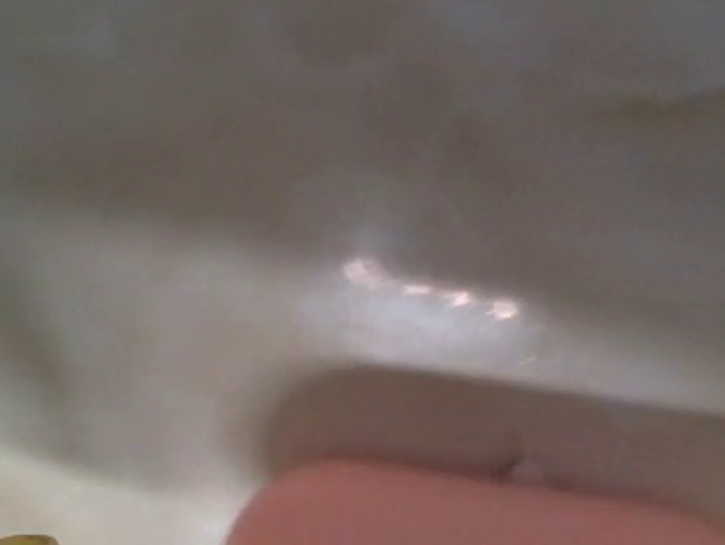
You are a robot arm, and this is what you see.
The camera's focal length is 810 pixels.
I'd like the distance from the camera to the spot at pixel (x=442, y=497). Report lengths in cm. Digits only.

8.7

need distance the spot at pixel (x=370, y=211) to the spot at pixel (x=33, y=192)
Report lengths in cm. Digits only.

3.6

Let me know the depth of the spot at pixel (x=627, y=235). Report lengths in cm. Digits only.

7.3

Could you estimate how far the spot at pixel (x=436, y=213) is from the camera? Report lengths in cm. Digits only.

7.7

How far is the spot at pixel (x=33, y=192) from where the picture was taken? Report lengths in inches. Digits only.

3.4

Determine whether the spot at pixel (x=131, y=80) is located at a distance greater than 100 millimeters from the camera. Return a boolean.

False

